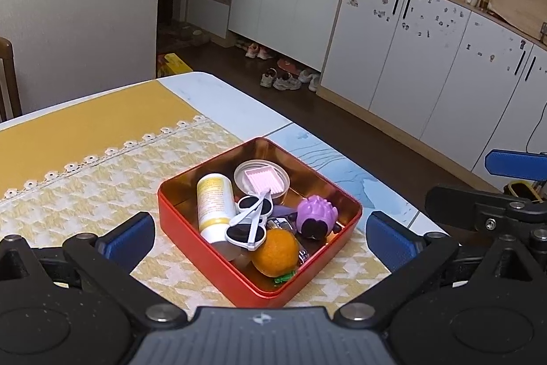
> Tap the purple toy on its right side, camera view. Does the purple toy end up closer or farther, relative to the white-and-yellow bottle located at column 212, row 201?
closer
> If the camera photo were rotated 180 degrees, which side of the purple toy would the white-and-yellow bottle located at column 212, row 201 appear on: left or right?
right
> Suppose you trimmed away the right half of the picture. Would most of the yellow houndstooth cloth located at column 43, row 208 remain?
yes
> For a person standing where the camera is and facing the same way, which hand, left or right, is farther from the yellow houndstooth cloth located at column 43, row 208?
right
